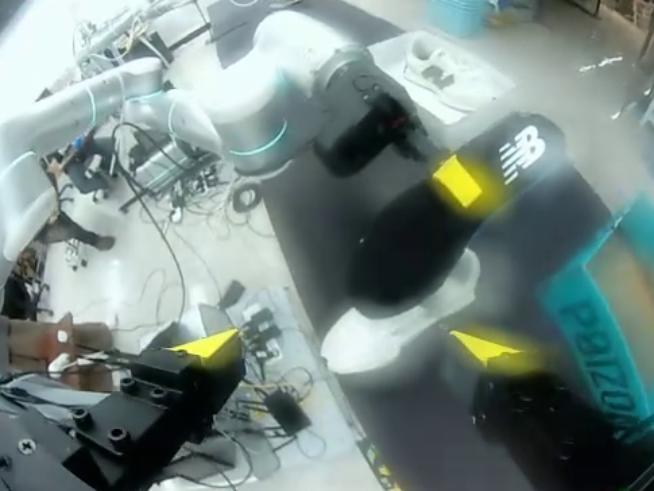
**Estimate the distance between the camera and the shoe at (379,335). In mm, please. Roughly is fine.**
Close to 380 millimeters.

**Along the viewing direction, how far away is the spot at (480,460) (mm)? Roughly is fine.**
Close to 333 millimeters.

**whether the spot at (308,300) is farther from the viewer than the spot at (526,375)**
Yes.

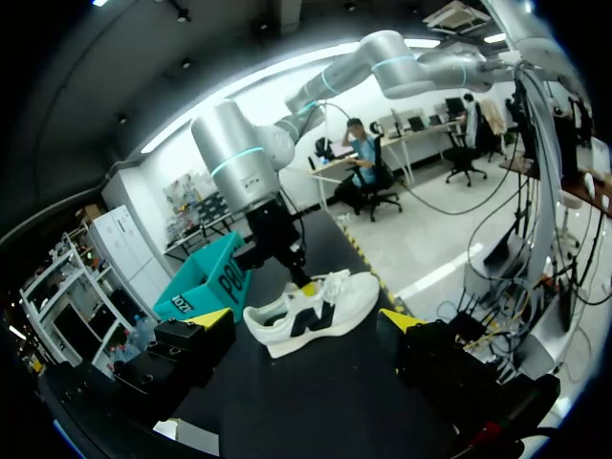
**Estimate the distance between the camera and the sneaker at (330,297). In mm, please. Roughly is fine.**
Close to 370 millimeters.

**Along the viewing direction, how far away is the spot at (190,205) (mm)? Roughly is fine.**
Close to 3209 millimeters.

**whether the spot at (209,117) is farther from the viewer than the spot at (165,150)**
No.

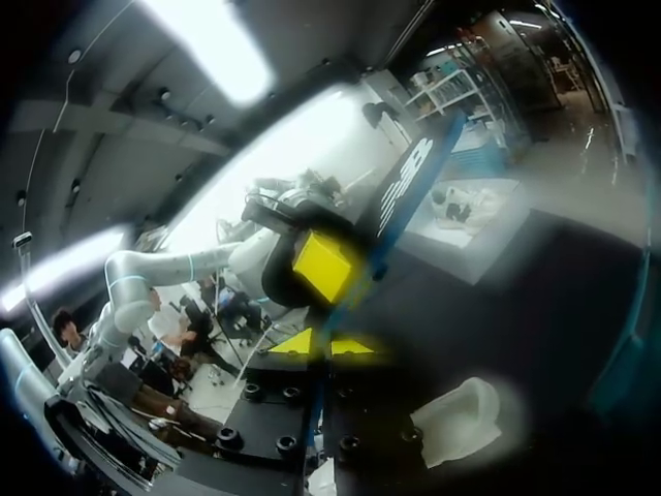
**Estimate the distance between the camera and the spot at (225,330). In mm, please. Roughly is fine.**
Close to 2497 millimeters.

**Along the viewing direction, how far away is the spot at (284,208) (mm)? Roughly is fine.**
Close to 188 millimeters.

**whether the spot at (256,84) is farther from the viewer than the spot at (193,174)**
No.

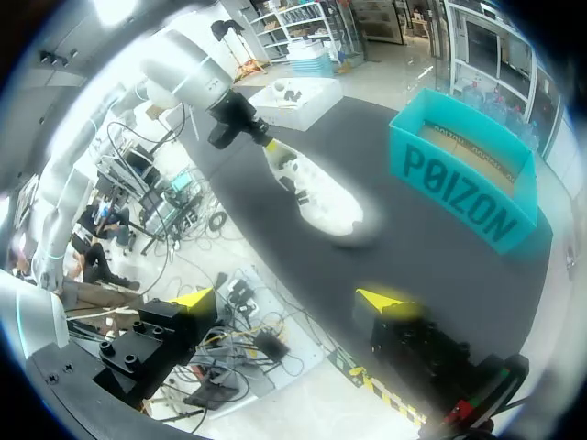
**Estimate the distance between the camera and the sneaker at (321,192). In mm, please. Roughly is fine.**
Close to 373 millimeters.

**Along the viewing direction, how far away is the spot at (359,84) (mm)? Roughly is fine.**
Close to 2101 millimeters.

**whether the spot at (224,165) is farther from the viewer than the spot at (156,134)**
No.

